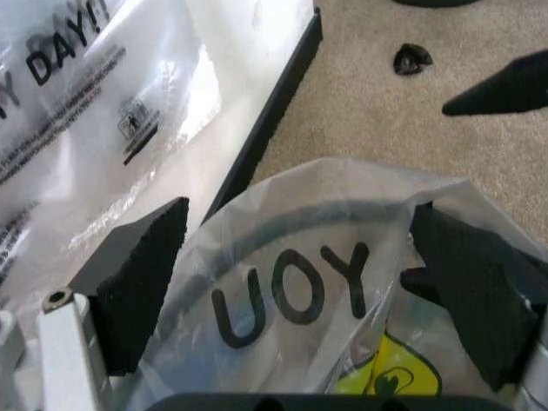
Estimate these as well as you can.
How far into the scene is pixel (470, 165), counting from the camera?
=> 41.1 cm
What's the distance from my viewpoint to pixel (524, 89)?
=> 15.7 cm
How far is pixel (93, 145) from where the picture was taken?
=> 21.9 cm
Please report the distance between the lens and pixel (112, 217).
=> 25.7 cm
Camera-to-pixel (243, 177) range?
=> 47.8 cm
In this image, is pixel (55, 76) over 9 cm away from the camera? Yes or no?
=> Yes
